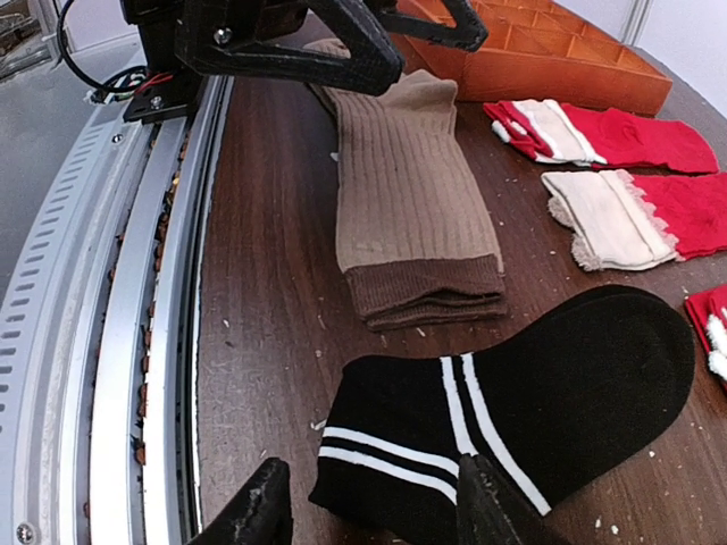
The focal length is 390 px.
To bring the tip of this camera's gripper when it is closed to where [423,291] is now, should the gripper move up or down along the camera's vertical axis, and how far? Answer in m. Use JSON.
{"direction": "up", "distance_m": 0.045}

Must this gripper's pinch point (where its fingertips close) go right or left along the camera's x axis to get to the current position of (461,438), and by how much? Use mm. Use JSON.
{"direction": "right", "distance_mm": 35}

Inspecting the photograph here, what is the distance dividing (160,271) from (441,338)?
0.148 metres

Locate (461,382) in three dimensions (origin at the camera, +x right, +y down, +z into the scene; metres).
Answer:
(0.038, 0.047, 0.153)

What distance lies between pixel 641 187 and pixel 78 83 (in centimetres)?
58.3

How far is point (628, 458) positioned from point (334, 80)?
198mm

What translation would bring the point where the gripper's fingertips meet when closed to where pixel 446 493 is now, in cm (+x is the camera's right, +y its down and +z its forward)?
(2.7, 2.6, 3.0)

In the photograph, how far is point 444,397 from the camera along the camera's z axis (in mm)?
148

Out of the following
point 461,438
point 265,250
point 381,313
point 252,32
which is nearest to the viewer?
point 252,32

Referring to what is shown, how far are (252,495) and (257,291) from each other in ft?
0.397

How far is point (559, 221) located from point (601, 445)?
13.7 centimetres

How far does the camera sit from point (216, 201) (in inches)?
8.63

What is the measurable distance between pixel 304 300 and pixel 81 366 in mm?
121

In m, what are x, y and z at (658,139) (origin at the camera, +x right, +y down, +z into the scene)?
(0.276, -0.125, 0.282)

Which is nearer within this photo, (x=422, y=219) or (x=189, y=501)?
(x=189, y=501)

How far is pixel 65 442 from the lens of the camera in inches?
4.96

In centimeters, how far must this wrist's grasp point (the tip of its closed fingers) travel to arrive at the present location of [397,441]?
4.7

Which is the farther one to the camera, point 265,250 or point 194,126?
point 194,126

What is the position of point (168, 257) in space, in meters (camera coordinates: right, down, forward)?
(-0.110, -0.007, 0.192)

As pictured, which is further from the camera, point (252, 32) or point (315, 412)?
point (315, 412)

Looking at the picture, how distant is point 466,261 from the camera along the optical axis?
18.5 centimetres

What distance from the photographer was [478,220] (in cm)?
20.6

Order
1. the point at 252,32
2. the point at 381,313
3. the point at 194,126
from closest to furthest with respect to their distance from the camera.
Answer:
1. the point at 252,32
2. the point at 381,313
3. the point at 194,126

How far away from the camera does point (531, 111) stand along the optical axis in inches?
10.74

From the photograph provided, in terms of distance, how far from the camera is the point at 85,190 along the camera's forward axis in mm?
221

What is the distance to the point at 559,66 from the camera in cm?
27.9

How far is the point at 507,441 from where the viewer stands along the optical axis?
0.450ft
